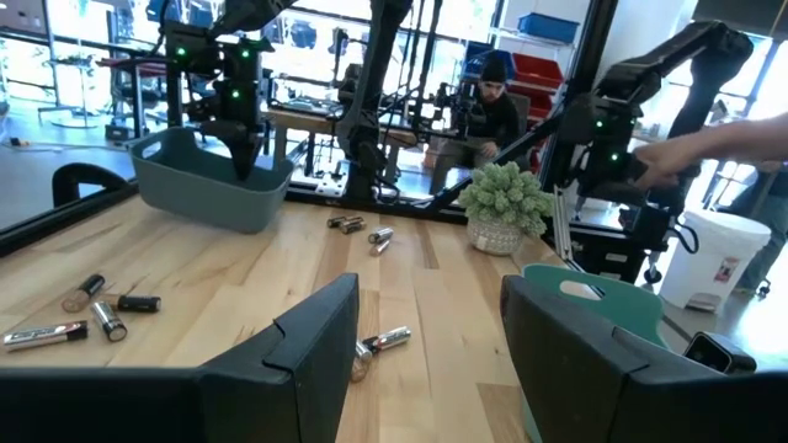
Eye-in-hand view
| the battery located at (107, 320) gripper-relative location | 9.3 inches to the left, 4.7 inches down, 6.6 inches forward. |
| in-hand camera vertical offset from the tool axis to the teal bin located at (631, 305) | 4.7 inches down. |
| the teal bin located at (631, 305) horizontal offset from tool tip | 7.2 inches to the right. |
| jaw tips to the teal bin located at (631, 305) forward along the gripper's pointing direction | 7.5 inches. |
